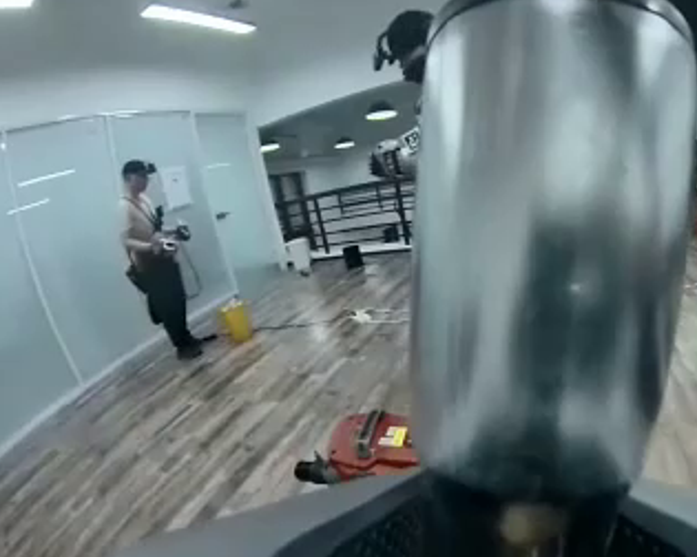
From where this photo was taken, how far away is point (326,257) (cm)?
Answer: 557.6cm, roughly.
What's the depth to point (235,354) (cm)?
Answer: That's 287.4cm.
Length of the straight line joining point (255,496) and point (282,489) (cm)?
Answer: That's roughly 11.8cm.
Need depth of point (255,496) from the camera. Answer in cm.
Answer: Roughly 128.6cm.
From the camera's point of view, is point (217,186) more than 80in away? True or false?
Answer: True
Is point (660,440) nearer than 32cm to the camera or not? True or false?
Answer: False
